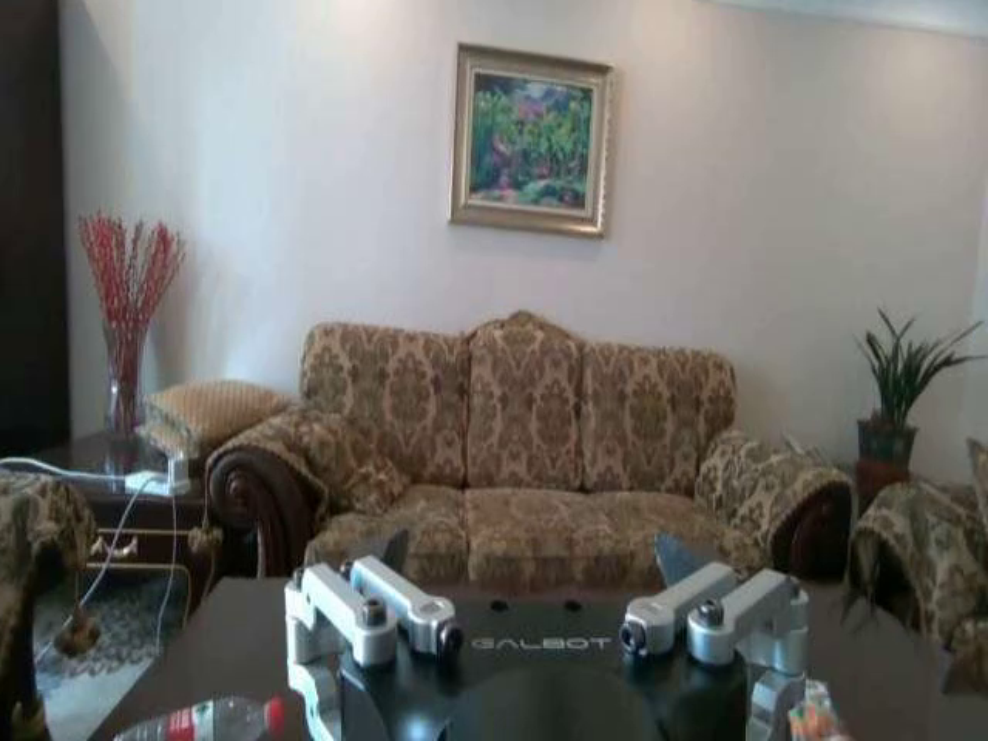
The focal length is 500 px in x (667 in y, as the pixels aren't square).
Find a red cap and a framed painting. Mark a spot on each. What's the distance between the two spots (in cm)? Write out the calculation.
Red cap: pixel (272, 709), depth ≈ 75.9 cm
Framed painting: pixel (533, 111), depth ≈ 251.5 cm
Gap in the image plane ≈ 146.9 cm
Depth gap = 251.5 - 75.9 = 175.6 cm
Straight-line distance = sqrt(gap in the image plane^2 + depth gap^2) = sqrt(146.9^2 + 175.6^2) = 228.9 cm
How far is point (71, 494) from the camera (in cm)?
125.0
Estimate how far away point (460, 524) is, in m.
1.813
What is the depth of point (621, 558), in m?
1.700
